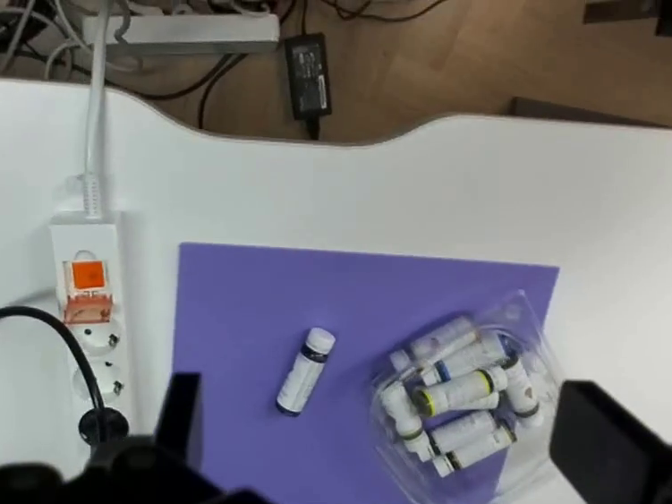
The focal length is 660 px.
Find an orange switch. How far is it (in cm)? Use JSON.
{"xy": [89, 275], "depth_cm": 48.1}
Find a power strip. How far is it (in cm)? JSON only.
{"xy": [106, 354], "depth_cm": 51.8}
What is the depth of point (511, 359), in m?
0.58
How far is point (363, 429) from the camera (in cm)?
61.5
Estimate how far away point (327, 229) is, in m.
0.53
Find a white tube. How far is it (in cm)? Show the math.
Position in the image: (308, 371)
Edges: (285, 413), (325, 330)
Apparent span = √((325 - 285)² + (413 - 330)²) = 92 px
Actual span ≈ 8.3 cm
Depth = focal length · actual span / apparent span = 660 · 8.3 / 92 = 59.5 cm
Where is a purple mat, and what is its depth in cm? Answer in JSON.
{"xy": [257, 303], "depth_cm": 54.7}
